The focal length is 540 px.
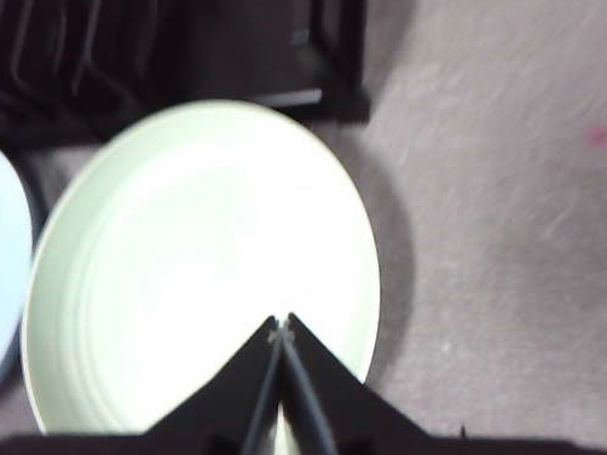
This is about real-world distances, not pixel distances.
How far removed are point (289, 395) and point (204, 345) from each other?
0.172 m

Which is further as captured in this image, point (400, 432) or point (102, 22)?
point (102, 22)

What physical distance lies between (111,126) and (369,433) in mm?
282

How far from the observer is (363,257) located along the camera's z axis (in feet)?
0.770

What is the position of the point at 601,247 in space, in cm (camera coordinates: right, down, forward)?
(11.7, 0.8, 22.0)

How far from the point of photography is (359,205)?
231 mm

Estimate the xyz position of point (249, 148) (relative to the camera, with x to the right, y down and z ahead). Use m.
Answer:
(-0.029, -0.042, 0.289)

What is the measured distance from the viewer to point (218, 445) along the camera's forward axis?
6.3cm

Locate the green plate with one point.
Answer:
(200,261)

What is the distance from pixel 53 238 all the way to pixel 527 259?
241 mm

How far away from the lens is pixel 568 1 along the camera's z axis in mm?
248

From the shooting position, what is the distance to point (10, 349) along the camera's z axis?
30.3 cm

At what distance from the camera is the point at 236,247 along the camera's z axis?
0.928ft

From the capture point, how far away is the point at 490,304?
231mm

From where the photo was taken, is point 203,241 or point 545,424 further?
point 203,241

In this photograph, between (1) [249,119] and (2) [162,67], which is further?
(2) [162,67]

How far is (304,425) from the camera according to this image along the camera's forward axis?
97 millimetres

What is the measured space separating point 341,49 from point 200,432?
0.198 m
